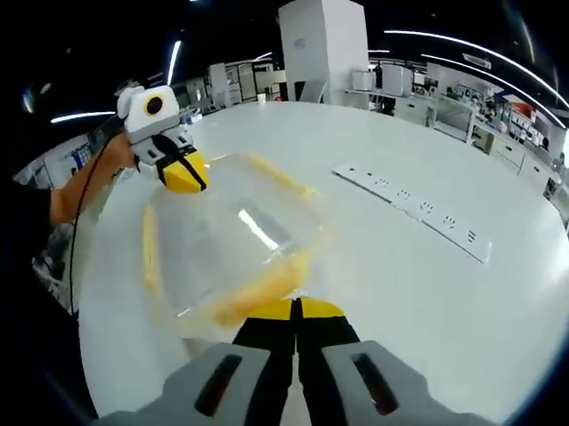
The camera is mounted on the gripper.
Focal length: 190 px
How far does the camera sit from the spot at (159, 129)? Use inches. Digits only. 7.5
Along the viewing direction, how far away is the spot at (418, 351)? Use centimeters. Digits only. 9.5
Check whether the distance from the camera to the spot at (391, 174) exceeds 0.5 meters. No
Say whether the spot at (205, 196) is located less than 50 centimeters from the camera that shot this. Yes
